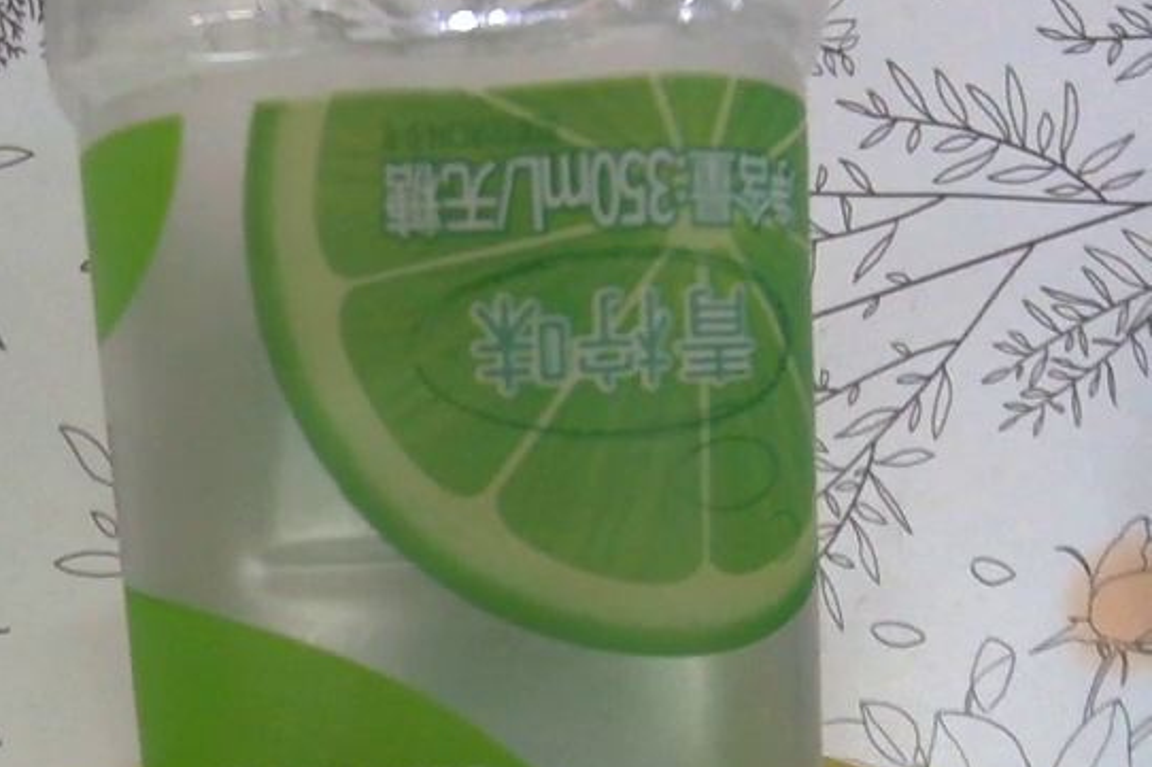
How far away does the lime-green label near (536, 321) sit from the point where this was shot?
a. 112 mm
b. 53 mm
b
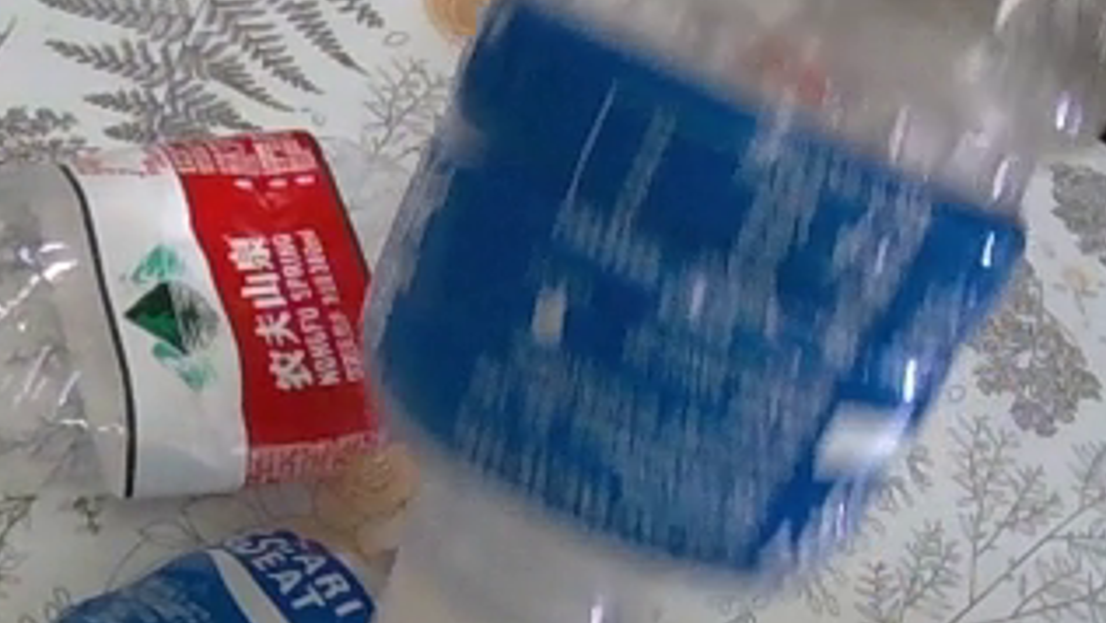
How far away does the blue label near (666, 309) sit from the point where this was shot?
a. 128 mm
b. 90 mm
a
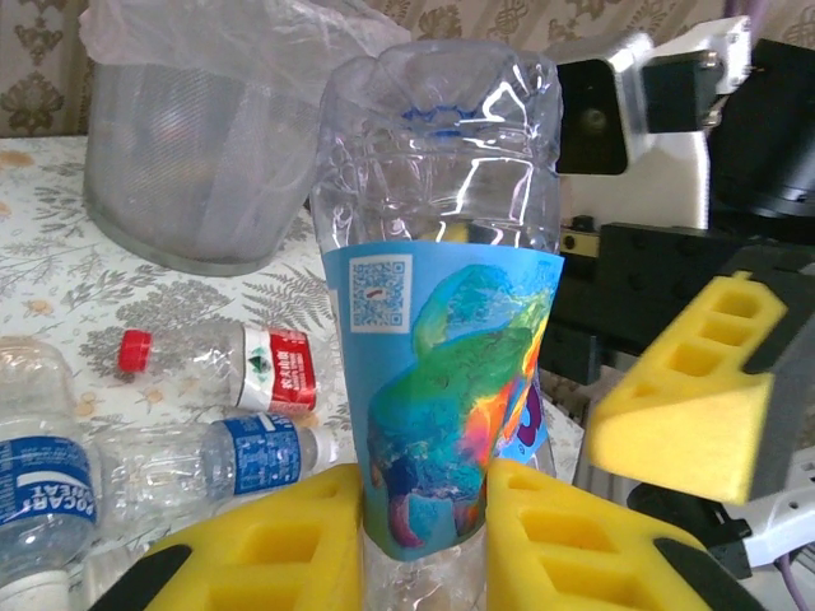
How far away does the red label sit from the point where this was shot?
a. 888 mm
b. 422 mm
b
